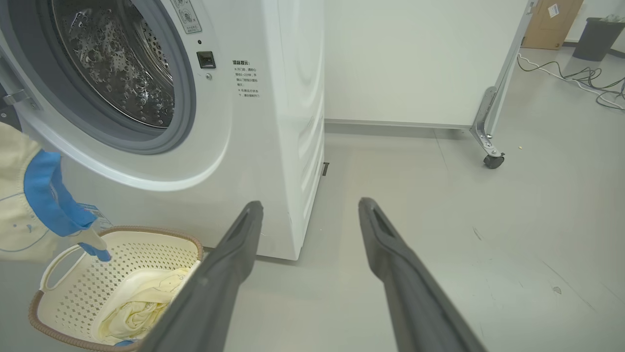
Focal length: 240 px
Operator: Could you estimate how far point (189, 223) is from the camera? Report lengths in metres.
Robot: Its depth is about 0.536m.
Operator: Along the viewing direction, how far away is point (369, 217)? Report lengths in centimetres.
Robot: About 10.4cm from the camera.
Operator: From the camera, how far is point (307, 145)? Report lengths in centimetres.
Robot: I'd say 52.7cm.
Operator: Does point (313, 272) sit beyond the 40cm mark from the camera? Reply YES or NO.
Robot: YES
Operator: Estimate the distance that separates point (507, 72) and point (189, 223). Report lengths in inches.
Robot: Best guess: 41.2in.
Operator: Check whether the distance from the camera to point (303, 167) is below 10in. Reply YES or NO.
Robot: NO
